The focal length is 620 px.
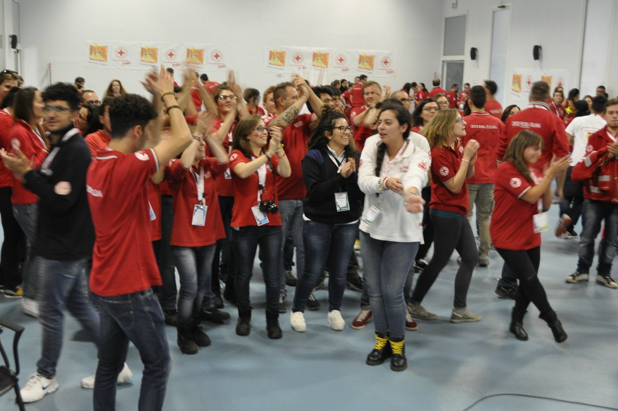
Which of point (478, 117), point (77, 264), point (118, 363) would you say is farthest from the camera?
point (478, 117)

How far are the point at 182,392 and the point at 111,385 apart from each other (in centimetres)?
82

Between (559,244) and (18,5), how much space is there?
47.0 feet

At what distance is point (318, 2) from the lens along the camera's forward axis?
1765cm

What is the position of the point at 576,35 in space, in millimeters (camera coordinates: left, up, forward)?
(-5719, 3643, 13736)

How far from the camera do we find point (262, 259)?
438 cm

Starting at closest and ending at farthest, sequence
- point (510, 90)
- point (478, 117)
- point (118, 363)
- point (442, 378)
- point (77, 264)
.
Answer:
1. point (118, 363)
2. point (77, 264)
3. point (442, 378)
4. point (478, 117)
5. point (510, 90)

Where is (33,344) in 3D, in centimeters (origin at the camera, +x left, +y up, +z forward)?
(183, -92, 406)

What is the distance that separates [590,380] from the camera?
12.9 feet

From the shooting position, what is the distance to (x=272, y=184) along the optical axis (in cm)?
435

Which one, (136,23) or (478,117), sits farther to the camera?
(136,23)

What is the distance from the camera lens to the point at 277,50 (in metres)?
17.6

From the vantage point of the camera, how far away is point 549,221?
28.1 ft

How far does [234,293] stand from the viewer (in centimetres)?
505

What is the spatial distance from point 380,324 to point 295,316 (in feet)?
2.48

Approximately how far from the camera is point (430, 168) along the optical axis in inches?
179

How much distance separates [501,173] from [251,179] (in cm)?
172

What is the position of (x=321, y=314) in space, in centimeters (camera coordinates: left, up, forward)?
(-9, -86, 491)

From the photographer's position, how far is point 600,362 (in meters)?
4.21

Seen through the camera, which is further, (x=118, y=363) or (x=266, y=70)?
(x=266, y=70)

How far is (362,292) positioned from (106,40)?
13560 millimetres

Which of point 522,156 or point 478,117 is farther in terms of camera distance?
point 478,117

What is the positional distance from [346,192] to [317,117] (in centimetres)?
105
